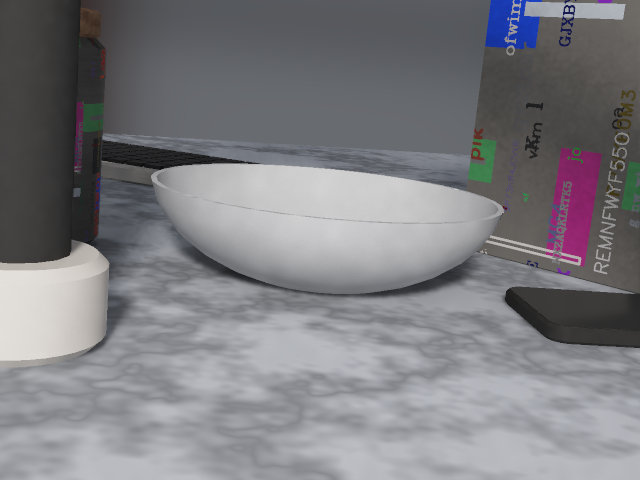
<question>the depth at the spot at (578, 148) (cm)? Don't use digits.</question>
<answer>Fifty-three centimetres</answer>
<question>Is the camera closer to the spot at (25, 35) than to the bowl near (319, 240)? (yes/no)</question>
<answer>Yes</answer>
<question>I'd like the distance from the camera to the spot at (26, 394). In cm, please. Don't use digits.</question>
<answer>Twenty-nine centimetres</answer>
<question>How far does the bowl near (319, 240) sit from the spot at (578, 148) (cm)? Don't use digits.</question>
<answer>Twenty-two centimetres</answer>
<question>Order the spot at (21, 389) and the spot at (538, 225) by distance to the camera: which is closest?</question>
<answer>The spot at (21, 389)</answer>
